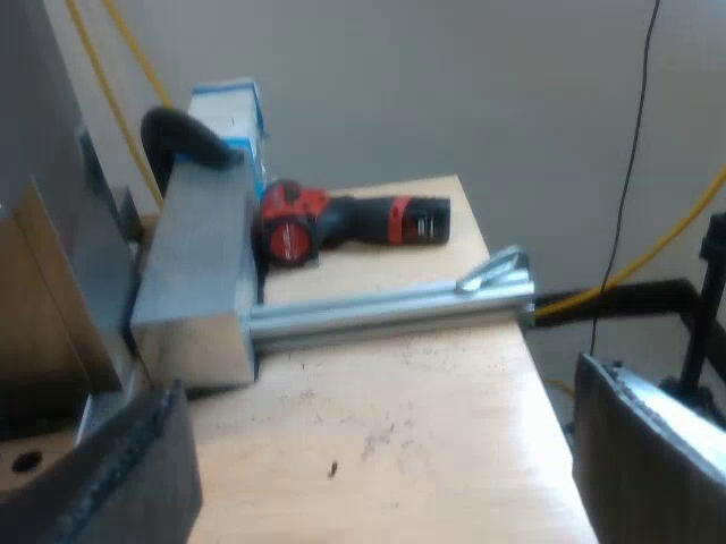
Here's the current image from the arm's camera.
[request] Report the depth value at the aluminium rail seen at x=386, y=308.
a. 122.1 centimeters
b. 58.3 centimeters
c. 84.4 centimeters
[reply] b
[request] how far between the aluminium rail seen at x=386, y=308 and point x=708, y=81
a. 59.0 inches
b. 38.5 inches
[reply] b
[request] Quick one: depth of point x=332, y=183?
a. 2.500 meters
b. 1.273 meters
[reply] b
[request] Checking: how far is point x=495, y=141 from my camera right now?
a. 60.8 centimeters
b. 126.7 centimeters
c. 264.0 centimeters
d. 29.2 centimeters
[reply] b
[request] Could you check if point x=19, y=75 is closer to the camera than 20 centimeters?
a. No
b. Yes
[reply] a
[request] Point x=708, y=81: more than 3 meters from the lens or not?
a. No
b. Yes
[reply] a
